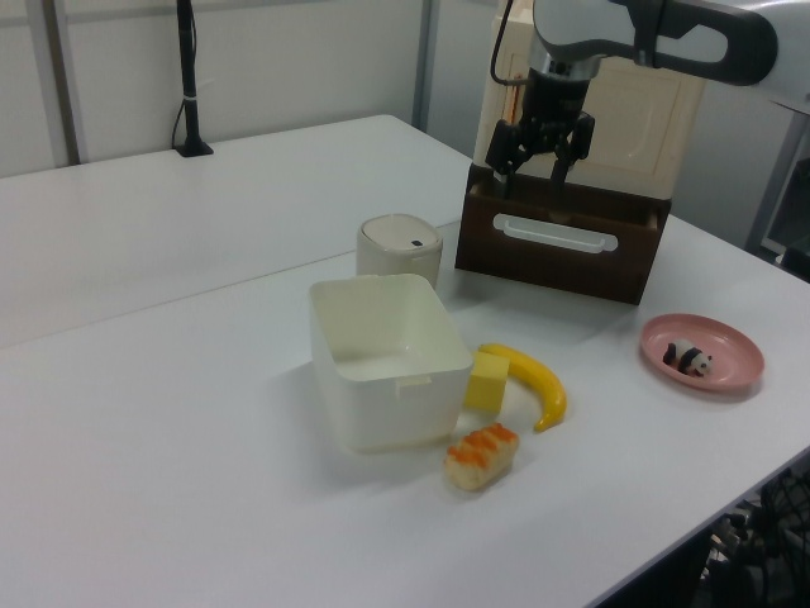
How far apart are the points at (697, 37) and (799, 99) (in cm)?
9.9
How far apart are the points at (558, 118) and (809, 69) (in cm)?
34.0
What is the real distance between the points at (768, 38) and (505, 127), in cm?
36.0
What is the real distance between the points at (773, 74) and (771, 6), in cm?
5.4
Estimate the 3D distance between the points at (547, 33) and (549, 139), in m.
0.23
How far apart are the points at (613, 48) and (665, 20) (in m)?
0.06
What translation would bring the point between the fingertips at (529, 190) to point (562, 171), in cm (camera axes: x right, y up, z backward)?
4.4, 2.5, 0.0
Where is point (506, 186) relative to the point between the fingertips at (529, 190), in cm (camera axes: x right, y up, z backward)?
-3.6, -0.1, 4.0
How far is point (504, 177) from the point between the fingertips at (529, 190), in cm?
6.3
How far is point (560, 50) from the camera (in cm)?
77.1
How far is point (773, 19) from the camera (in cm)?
62.9
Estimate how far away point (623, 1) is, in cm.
70.4
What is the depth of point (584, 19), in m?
0.73
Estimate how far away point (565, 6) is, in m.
0.74
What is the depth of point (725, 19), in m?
0.64
